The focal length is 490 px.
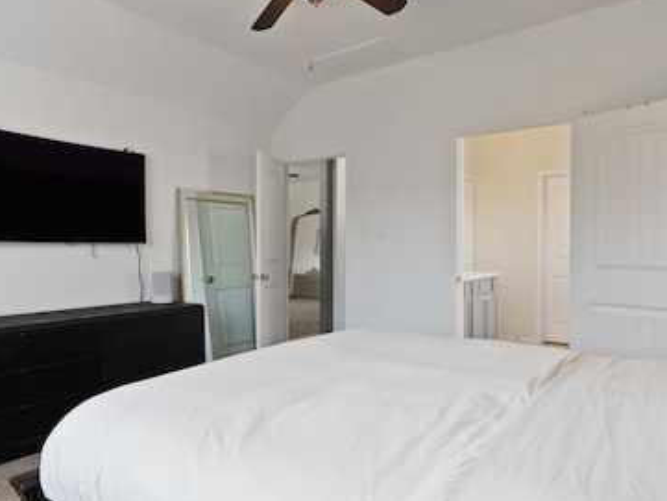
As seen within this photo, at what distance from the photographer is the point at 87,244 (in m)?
3.36

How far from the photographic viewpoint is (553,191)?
5892mm

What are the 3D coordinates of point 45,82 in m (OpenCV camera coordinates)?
(-1.97, -1.15, 3.06)

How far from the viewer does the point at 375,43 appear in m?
3.76

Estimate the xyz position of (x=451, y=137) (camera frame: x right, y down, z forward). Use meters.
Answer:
(0.89, -0.89, 4.06)

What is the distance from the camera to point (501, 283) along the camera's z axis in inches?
241

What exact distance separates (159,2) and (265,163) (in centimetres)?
173

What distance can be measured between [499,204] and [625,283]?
294cm

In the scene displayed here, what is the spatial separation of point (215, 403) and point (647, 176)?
304 centimetres

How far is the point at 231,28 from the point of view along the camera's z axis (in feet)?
11.0

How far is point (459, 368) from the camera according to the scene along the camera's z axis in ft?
6.21

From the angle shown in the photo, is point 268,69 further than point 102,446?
Yes

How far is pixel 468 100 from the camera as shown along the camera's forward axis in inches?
157

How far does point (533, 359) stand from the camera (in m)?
2.03

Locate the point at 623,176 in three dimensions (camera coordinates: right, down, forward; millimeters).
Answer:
(1743, -455, 3355)

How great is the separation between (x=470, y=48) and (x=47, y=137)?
319 cm

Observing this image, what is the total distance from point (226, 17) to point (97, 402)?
271 cm

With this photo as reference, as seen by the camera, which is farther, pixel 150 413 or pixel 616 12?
pixel 616 12

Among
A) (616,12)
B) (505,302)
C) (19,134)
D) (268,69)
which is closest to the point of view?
(19,134)

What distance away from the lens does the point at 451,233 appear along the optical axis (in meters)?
4.04

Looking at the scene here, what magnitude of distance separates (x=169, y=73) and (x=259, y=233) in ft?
5.06

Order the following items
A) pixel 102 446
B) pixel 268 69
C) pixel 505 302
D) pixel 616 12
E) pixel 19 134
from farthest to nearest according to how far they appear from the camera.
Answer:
pixel 505 302, pixel 268 69, pixel 616 12, pixel 19 134, pixel 102 446

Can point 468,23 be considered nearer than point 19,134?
No
